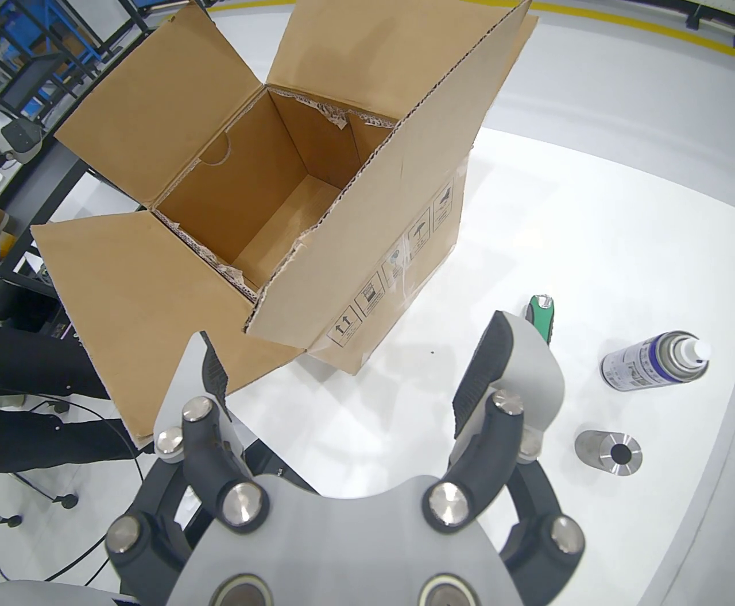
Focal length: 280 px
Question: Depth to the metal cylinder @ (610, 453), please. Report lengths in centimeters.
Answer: 23.7

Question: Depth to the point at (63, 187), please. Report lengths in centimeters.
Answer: 56.3

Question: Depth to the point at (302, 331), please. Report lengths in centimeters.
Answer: 18.4

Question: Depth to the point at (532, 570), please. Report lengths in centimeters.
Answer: 5.8

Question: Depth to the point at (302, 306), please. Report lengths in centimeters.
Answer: 16.1

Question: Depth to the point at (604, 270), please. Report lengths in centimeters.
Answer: 33.1

